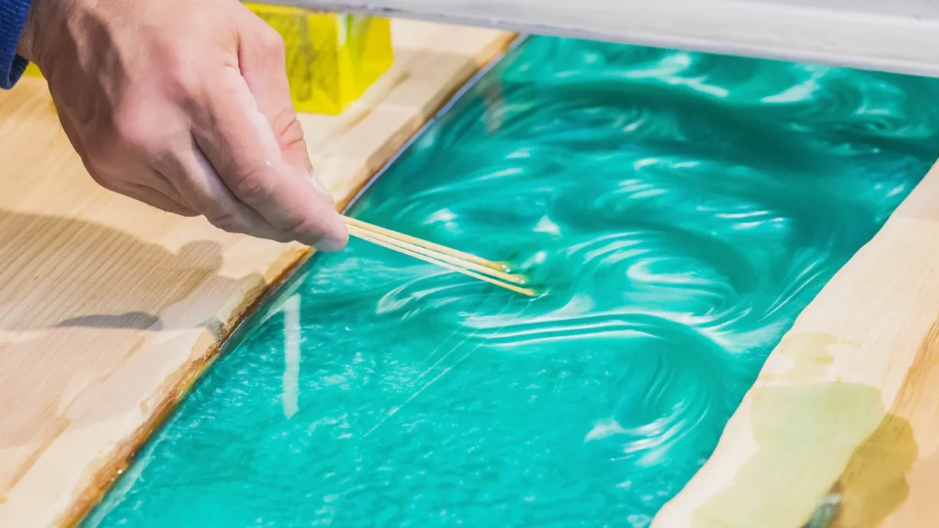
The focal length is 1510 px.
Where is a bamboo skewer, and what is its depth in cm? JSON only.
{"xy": [440, 256], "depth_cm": 64.1}
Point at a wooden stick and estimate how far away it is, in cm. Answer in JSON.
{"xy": [436, 261], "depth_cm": 63.4}
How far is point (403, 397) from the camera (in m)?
0.579
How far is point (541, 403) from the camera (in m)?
0.575
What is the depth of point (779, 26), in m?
0.699
